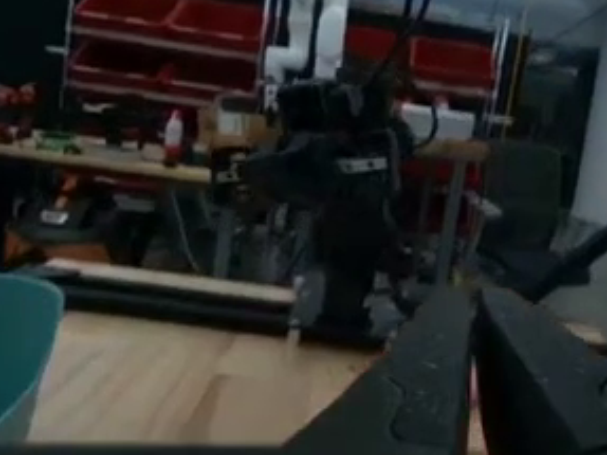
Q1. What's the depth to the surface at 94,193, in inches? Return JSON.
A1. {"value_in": 122.4}

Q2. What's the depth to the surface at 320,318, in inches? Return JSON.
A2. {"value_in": 31.1}

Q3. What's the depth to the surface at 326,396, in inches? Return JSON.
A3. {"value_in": 25.6}

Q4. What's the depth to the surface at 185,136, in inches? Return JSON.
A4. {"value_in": 120.2}

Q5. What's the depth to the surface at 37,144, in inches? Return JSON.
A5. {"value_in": 119.3}

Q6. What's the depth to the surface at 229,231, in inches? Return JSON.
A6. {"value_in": 125.2}

